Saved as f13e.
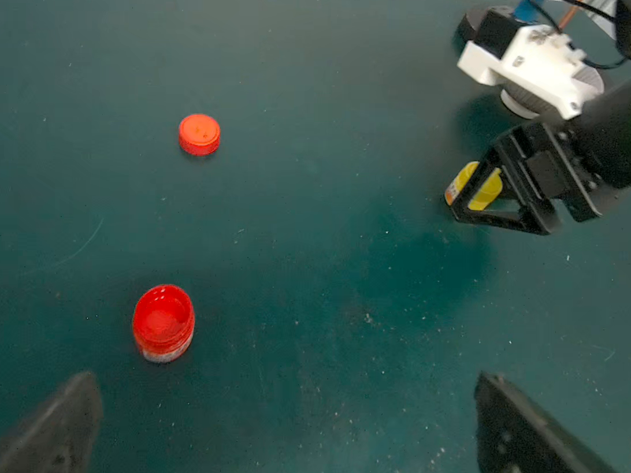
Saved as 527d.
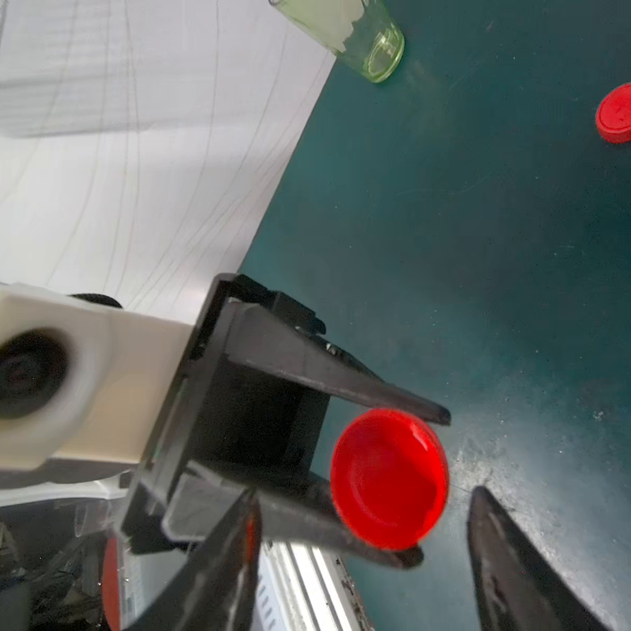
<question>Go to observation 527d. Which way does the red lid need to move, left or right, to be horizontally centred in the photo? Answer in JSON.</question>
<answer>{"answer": "left"}</answer>
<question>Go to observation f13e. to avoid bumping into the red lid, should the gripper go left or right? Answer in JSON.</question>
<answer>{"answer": "right"}</answer>
